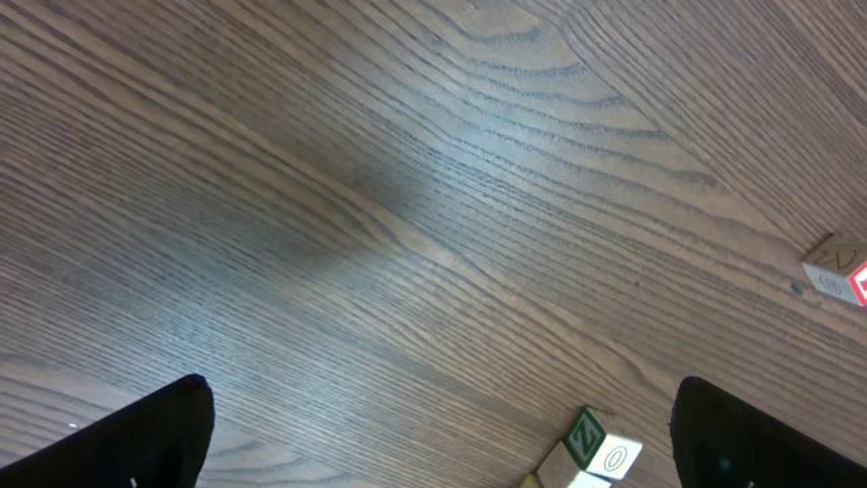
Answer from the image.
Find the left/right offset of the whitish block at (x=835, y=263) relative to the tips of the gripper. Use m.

Right 0.26 m

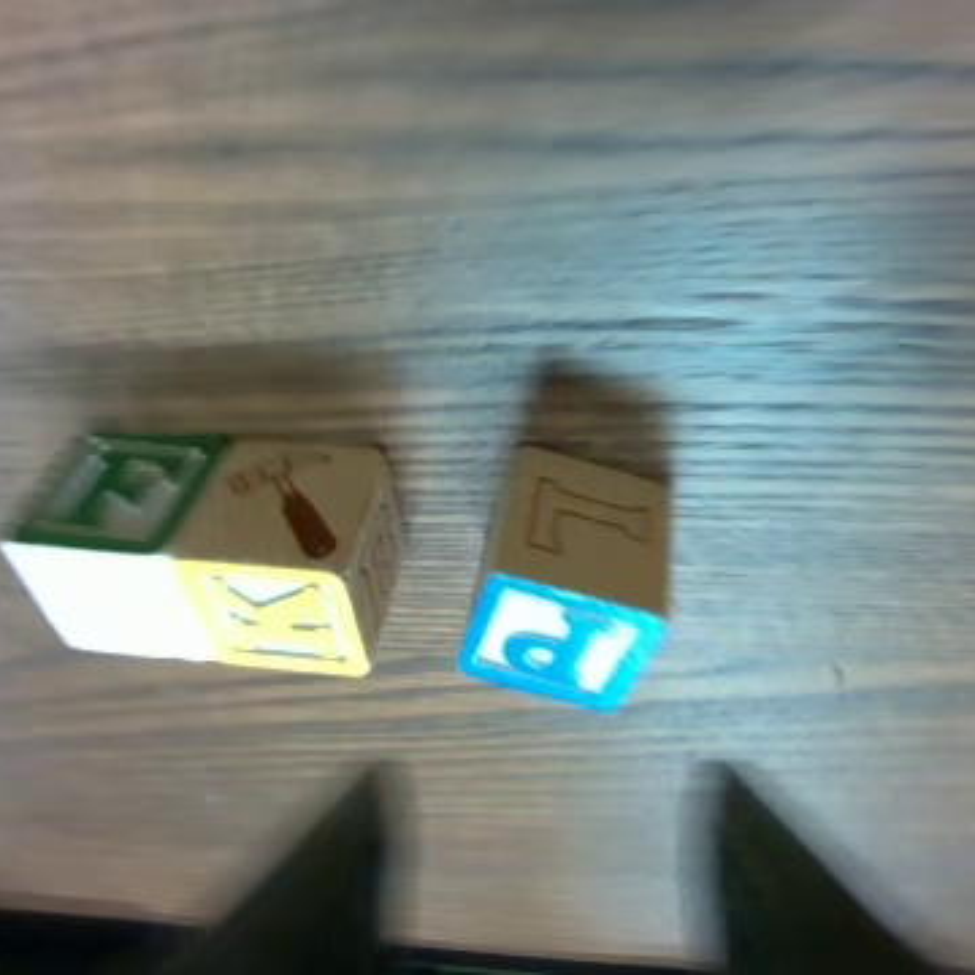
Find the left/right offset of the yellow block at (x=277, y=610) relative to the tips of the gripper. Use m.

Left 0.05 m

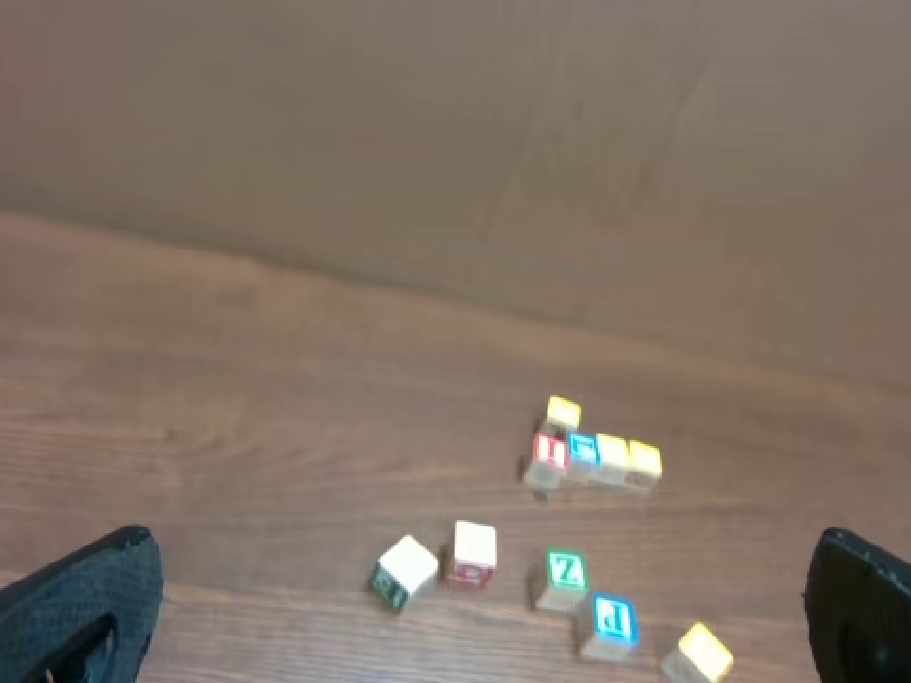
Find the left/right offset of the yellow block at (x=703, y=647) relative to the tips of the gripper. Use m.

Right 0.16 m

